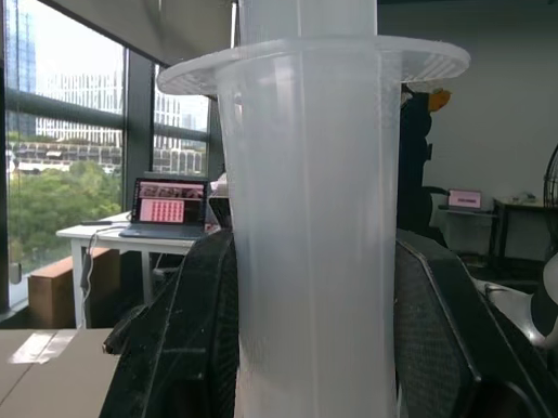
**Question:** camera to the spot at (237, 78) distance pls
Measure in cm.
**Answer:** 8.0

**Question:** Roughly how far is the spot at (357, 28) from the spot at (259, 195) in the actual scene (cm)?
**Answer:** 3.8

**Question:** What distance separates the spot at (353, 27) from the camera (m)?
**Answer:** 0.084

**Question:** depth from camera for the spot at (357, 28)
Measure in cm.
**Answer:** 8.4

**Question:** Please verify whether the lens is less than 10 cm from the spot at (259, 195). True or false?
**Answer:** true

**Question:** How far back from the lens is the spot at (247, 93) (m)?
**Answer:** 0.079

